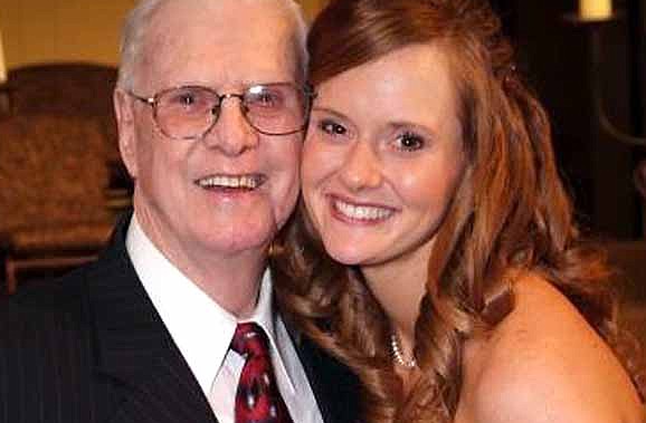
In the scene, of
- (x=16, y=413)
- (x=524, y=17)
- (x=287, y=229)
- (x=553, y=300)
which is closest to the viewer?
(x=16, y=413)

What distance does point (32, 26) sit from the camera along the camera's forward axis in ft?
31.9

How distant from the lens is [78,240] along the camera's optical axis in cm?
633

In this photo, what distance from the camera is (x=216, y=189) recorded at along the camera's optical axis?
6.33 ft

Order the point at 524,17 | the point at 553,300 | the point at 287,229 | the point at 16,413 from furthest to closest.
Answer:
the point at 524,17 → the point at 287,229 → the point at 553,300 → the point at 16,413

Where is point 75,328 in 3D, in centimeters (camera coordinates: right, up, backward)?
(-31, -15, -184)

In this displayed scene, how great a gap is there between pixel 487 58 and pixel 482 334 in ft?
1.30

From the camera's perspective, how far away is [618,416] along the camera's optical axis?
1.87 metres

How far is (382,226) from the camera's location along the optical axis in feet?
6.73

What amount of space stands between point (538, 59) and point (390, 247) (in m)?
7.29

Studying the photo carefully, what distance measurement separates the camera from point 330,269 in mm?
2374

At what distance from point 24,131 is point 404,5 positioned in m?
4.89

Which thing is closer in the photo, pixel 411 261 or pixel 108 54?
pixel 411 261

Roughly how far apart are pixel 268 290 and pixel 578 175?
702 centimetres

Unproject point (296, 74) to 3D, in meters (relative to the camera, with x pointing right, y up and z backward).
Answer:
(-0.04, 0.19, -2.00)

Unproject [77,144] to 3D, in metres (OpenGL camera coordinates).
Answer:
(-1.14, 0.31, -6.75)

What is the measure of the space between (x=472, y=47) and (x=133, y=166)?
0.51 metres

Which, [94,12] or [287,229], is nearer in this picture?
[287,229]

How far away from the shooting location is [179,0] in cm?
192

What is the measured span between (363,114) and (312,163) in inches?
4.2

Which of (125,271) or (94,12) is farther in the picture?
(94,12)

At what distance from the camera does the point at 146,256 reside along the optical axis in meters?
1.98

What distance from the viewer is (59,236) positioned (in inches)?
249
